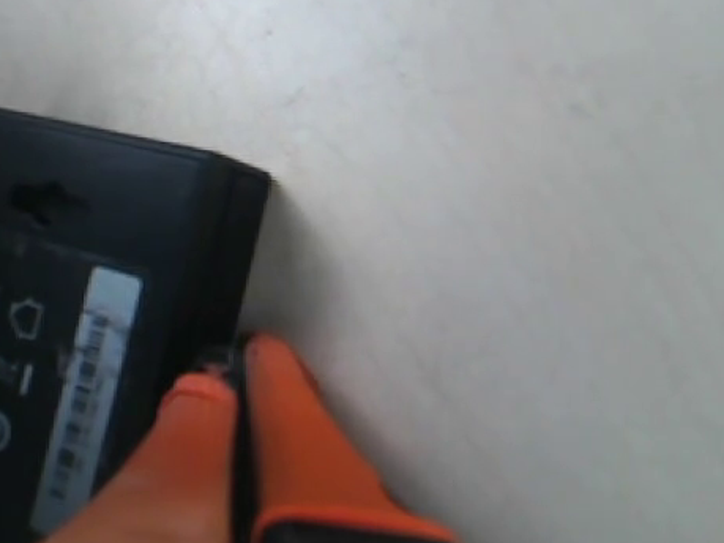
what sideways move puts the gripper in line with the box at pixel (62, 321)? 0.026m to the left
